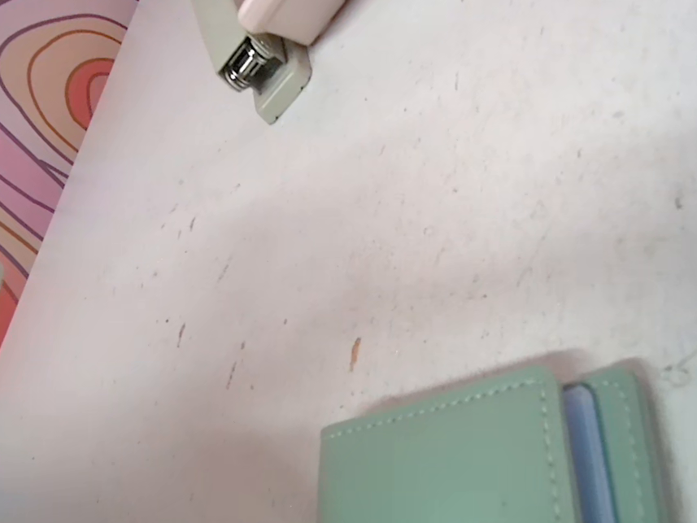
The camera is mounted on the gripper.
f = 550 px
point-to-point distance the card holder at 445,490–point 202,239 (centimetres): 20.8
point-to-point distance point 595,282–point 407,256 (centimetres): 6.3
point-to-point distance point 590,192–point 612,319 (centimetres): 3.2
